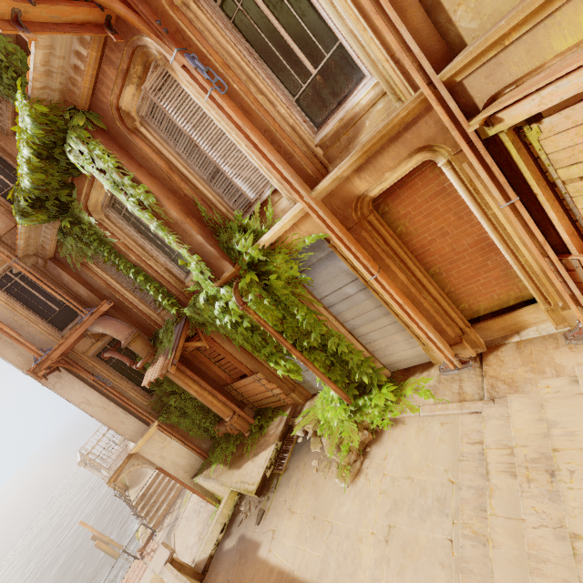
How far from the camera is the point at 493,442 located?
4.37 meters

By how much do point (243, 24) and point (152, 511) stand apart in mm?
20369

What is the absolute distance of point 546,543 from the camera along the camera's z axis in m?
3.13

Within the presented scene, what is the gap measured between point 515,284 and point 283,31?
5.54 m

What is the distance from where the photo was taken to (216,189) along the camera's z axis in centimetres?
590

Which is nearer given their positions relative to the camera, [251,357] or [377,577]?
[377,577]

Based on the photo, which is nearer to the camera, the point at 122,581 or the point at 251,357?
the point at 251,357

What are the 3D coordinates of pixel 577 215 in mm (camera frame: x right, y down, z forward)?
(3720, -988, 3785)

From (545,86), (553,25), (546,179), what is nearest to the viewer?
(553,25)

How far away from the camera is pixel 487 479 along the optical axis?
4.09 metres

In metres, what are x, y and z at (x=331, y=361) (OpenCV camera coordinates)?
(0.97, 1.71, 7.16)

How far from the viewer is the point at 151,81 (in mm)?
5027

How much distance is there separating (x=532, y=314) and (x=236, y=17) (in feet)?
22.6

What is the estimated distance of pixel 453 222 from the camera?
4922 millimetres

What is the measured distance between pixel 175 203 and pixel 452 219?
5.20m

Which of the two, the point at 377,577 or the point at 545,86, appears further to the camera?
the point at 377,577

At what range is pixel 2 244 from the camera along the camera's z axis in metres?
9.48

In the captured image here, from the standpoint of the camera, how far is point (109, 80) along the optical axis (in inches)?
195

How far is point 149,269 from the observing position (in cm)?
782

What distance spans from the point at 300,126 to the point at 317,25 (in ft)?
4.01

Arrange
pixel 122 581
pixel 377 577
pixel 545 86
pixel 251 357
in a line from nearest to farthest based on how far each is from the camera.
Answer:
pixel 545 86
pixel 377 577
pixel 251 357
pixel 122 581

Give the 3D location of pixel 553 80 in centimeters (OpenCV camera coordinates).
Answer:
(250, -201, 278)

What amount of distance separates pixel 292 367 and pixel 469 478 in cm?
431
